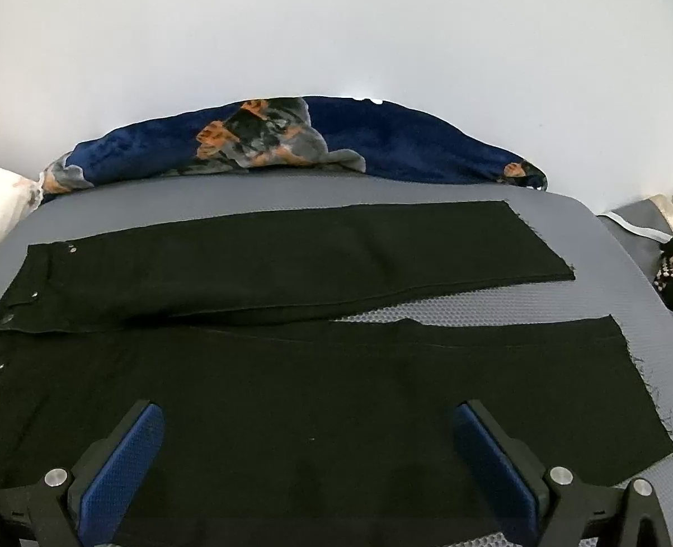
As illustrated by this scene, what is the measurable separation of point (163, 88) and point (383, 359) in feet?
2.066

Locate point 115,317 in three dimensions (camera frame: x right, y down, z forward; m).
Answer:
(-0.217, 0.040, 0.288)

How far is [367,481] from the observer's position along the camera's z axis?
0.203 metres

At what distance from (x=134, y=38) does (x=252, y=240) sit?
0.514m

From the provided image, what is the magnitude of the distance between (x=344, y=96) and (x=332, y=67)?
0.199 feet

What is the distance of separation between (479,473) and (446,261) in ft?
1.073

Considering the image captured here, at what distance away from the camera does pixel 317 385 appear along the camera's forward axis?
0.858 feet

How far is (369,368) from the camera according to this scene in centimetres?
27.5

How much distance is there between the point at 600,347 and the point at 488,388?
0.563 feet

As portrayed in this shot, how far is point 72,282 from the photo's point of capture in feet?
1.088

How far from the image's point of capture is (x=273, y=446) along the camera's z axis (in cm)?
22.0

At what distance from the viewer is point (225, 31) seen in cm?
48.9

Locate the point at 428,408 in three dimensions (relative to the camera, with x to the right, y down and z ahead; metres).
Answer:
(0.073, 0.103, 0.248)

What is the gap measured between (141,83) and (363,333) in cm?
63.6

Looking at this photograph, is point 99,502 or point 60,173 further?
point 60,173

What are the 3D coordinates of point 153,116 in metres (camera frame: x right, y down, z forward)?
(-0.360, -0.326, 0.574)

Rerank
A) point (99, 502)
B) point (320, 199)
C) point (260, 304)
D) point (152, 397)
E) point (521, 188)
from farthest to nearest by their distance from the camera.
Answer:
point (521, 188), point (320, 199), point (260, 304), point (152, 397), point (99, 502)

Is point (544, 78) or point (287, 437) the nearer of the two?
point (287, 437)

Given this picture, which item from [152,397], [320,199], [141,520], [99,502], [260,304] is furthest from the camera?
[320,199]

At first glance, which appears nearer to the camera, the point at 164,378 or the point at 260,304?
the point at 164,378

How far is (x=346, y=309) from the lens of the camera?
0.327m

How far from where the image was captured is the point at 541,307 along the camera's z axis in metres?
0.349

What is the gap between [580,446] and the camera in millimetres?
213
